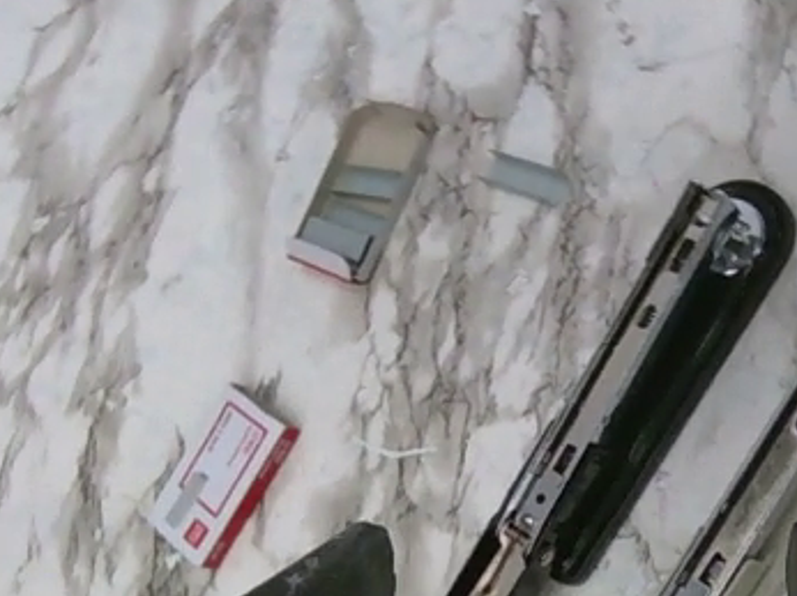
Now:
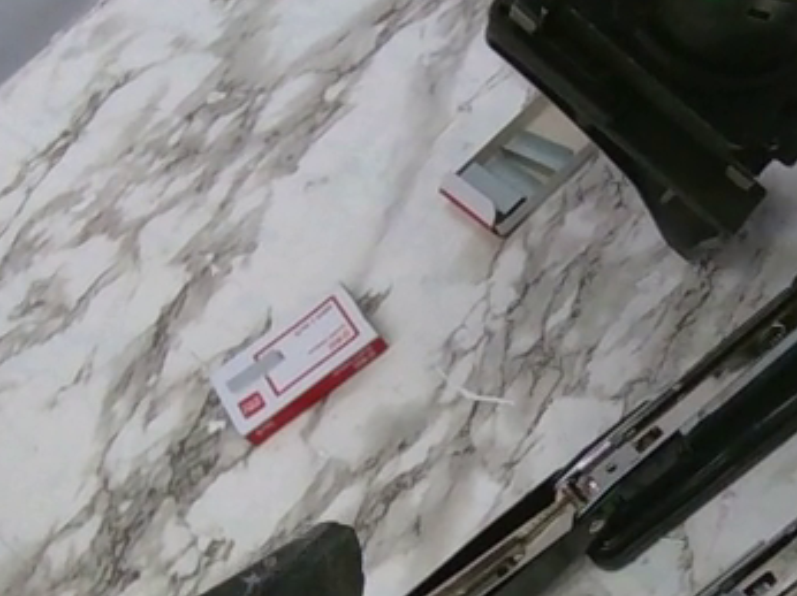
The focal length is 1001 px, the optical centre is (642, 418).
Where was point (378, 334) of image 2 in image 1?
[286, 423]
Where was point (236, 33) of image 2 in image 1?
[32, 147]
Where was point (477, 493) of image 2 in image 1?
[433, 548]
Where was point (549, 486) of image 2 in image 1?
[492, 533]
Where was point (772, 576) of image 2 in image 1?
[721, 556]
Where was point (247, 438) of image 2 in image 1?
[204, 566]
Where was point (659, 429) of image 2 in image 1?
[572, 445]
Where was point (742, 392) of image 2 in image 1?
[636, 382]
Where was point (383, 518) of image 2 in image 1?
out of view
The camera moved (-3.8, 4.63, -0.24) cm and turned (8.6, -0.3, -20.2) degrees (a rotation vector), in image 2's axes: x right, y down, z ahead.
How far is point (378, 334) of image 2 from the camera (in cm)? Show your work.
In image 1: (286, 423)
Lens distortion: small
Corrected for the turn = (286, 423) rotated by (-8.6, 0.3, 20.2) degrees = (285, 448)
Disparity in y = 448 - 334 = 114 px
Pixels from centre = 448 - 418 = 30 px
Depth = (focal length * move down - pixels from centre * move ahead) / disparity = (1001 * 4.63 - 30 * (-0.24)) / 114 = (4634.63 - (-7.2)) / 114 = 4641.83 / 114 = 40.7 cm
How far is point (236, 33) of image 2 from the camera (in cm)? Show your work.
In image 1: (32, 147)
Lens distortion: small
Corrected for the turn = (32, 147) rotated by (-8.6, 0.3, 20.2) degrees = (164, 119)
Disparity in y = 119 - 33 = 86 px
Pixels from centre = 119 - 418 = -299 px
Depth = (focal length * move down - pixels from centre * move ahead) / disparity = (1001 * 4.63 - (-299) * (-0.24)) / 86 = (4634.63 - 71.76) / 86 = 4562.87 / 86 = 53.1 cm
